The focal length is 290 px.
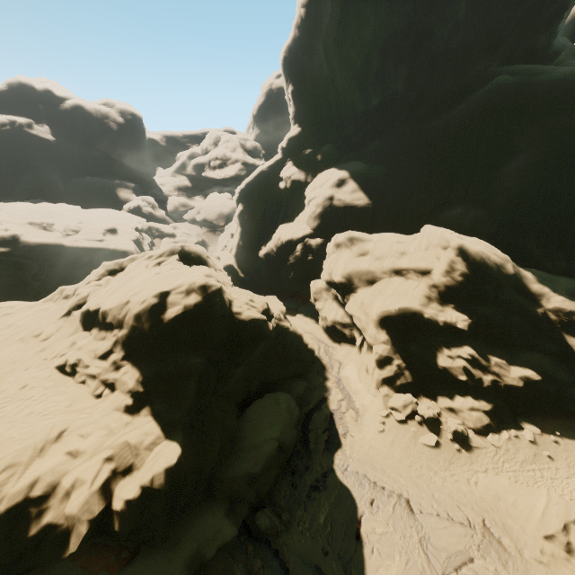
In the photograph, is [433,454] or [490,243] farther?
[490,243]

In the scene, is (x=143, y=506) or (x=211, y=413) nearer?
(x=143, y=506)

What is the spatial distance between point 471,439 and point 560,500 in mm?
4383

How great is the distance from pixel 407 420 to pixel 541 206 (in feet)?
77.7

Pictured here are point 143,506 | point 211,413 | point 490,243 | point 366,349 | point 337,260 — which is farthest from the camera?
point 490,243

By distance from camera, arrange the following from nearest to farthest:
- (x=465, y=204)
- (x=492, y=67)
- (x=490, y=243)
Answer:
(x=490, y=243) < (x=465, y=204) < (x=492, y=67)

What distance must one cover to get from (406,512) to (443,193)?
31193mm

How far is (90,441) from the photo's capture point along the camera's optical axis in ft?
37.4

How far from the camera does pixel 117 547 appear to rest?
1173 centimetres

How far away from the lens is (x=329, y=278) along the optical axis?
2605 cm

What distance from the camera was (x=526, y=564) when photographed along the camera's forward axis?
38.4 feet

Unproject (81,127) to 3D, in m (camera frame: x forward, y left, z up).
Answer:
(76.38, 54.78, 42.60)

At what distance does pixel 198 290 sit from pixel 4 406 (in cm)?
958

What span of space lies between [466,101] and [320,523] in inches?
1665

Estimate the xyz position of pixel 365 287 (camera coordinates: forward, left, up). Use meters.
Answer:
(23.83, -6.44, -0.04)

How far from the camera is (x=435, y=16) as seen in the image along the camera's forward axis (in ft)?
107

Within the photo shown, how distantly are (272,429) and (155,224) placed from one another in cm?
5720

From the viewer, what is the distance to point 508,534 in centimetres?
1268

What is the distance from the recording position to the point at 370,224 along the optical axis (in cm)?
3366

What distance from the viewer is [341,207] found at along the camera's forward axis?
113 feet

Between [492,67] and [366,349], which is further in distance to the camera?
[492,67]

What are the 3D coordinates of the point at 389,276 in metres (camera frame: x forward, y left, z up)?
(23.83, -8.45, 0.93)

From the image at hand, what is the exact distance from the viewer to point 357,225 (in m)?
34.5
